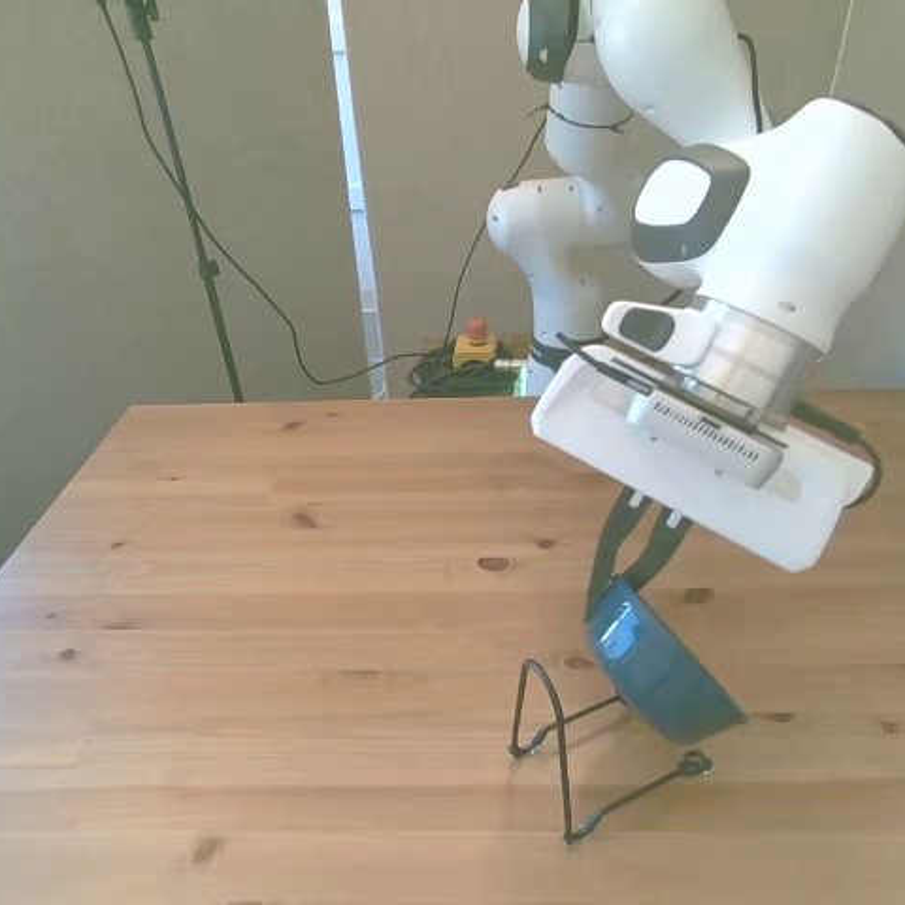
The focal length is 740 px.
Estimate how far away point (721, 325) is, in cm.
43.5
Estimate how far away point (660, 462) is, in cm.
47.5
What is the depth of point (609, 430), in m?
0.482
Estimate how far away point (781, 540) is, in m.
0.457
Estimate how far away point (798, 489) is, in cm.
45.4
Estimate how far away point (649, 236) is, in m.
0.494
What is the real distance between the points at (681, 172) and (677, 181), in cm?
0.7
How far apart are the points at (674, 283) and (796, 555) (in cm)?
20.2
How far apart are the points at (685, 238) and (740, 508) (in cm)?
17.3
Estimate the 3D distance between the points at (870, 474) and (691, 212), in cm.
19.6
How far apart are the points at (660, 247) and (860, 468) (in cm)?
18.7
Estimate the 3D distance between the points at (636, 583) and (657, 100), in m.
0.410
